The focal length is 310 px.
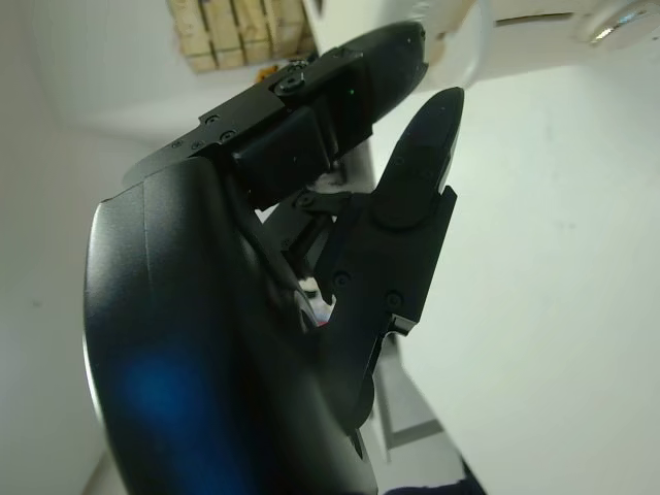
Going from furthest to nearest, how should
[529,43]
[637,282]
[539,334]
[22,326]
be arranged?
[22,326], [539,334], [637,282], [529,43]

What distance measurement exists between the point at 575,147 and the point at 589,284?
0.106 m

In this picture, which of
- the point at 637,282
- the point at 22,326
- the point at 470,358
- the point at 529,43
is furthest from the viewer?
the point at 22,326

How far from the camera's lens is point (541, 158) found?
24.7 cm

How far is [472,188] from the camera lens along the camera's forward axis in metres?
0.338

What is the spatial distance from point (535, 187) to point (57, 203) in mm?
3149

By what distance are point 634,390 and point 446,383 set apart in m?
0.369

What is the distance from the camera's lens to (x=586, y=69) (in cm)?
19.6

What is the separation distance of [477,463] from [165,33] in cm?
306.8

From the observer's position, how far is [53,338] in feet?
7.821

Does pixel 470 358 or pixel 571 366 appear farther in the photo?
pixel 470 358

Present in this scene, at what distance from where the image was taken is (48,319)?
2366 millimetres

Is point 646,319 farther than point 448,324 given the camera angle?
No

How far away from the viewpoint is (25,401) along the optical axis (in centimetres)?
223.2

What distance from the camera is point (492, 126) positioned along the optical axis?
0.287 meters

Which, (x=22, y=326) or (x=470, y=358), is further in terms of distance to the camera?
(x=22, y=326)

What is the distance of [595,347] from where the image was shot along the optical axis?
0.246 meters

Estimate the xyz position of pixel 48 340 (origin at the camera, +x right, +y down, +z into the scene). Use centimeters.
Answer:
(-213.8, 79.5, 236.3)

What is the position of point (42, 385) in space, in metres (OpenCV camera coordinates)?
(-2.163, 1.131, 2.319)

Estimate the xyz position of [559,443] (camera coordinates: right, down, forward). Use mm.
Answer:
(250, 215, 315)

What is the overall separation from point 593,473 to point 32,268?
3.189 meters

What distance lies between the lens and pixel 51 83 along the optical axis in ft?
7.723

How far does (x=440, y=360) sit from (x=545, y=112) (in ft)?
1.483
